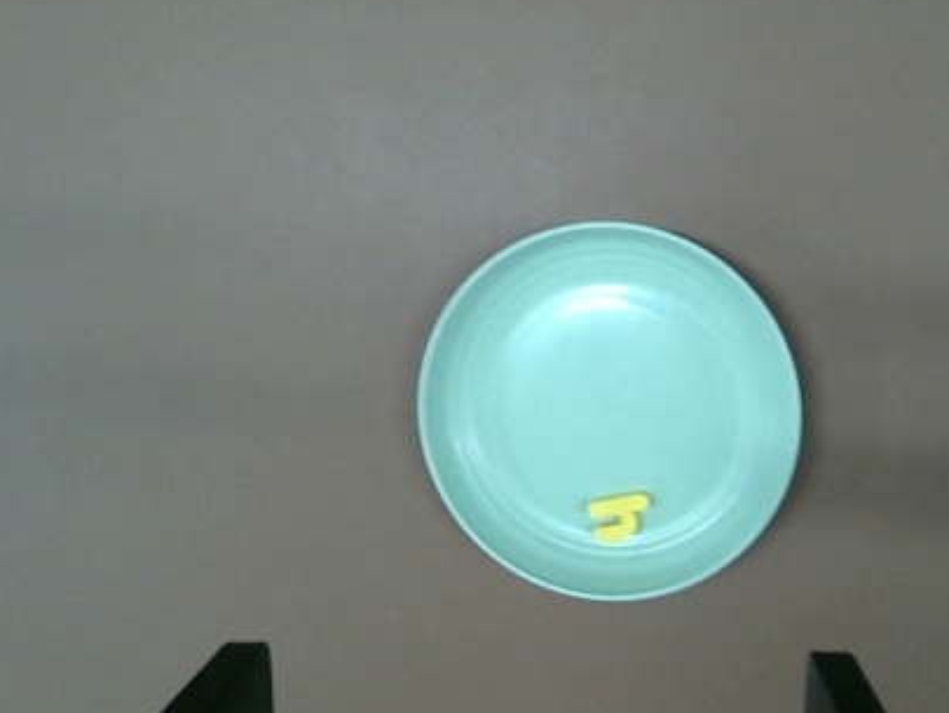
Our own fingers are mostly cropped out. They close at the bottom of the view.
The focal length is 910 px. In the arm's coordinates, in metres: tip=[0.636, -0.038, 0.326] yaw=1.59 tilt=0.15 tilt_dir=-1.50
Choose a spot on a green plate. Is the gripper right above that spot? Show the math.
Green plate: at (608, 383)
Where the gripper would land: (673, 409)
Error right in the image: about -0.036 m
Error up in the image: about 0.015 m
Image right, in the arm's axes = (cos(yaw), sin(yaw)) = (cos(1.59), sin(1.59)) = (-0.019, 1.000)
Image up, in the arm's axes = (-sin(yaw), cos(yaw)) = (-1.000, -0.019)
Move = error right * image right + error up * image up = -0.036 * (-0.019, 1.000) + 0.015 * (-1.000, -0.019) = (-0.014, -0.036) m
Goal = tip + move = (0.636, -0.038) + (-0.014, -0.036) = (0.622, -0.074) m
Distance to move = sqrt((-0.014)^2 + (-0.036)^2) = 0.039 m
Lined up (within 0.02 m)? 0.039 >= 0.02, so no
